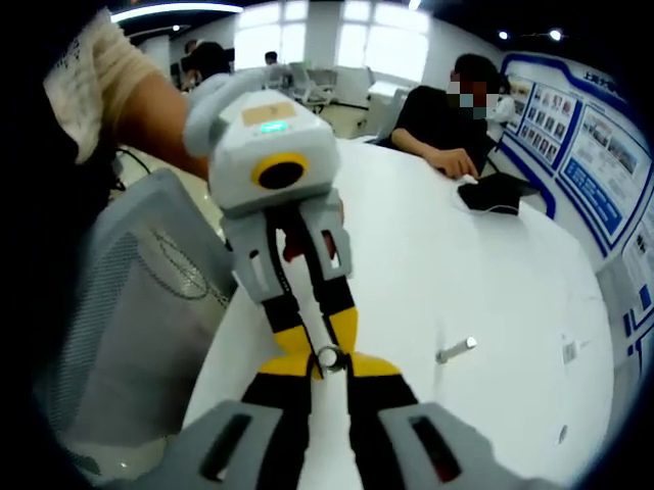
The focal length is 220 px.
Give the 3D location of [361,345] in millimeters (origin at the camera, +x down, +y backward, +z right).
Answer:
(97, -211, 32)

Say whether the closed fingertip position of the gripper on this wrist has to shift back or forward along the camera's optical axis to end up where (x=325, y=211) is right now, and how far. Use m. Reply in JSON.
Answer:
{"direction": "forward", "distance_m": 0.021}

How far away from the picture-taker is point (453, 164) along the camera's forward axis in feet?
1.478

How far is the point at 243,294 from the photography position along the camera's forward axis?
0.236 meters

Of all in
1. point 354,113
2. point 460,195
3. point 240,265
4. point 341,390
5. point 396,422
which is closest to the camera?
point 396,422

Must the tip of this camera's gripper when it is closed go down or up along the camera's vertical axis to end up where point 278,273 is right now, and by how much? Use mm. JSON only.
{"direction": "up", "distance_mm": 49}

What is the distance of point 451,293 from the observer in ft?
0.854

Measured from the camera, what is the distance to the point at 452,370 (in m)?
0.194

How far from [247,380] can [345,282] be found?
5.72 inches

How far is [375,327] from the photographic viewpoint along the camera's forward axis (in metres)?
0.226

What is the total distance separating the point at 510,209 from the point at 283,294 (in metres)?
0.594

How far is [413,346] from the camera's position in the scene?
213mm

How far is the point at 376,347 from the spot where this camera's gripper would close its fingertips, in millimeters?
104

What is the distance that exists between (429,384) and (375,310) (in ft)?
0.357

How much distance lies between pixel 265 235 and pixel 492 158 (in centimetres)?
425.7

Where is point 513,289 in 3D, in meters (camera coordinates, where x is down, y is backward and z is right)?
(0.063, -0.272, 0.320)

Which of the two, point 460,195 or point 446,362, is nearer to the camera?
point 446,362

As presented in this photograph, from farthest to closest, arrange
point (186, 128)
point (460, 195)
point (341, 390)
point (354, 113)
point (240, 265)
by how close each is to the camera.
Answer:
point (354, 113) > point (460, 195) > point (341, 390) > point (240, 265) > point (186, 128)

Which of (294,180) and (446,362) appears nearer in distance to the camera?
(294,180)

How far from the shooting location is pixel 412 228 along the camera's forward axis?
334 millimetres

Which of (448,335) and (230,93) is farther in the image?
(448,335)

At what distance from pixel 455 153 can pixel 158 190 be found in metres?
0.597

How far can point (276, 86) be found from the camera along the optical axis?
2.766 meters

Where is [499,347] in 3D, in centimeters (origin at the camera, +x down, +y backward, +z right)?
(13.1, -20.8, 23.3)

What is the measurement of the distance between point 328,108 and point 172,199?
428.8 centimetres

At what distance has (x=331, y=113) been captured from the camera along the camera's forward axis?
10.577 feet

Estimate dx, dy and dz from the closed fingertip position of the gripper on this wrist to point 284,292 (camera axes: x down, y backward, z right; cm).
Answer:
(-3.7, -0.8, -3.3)
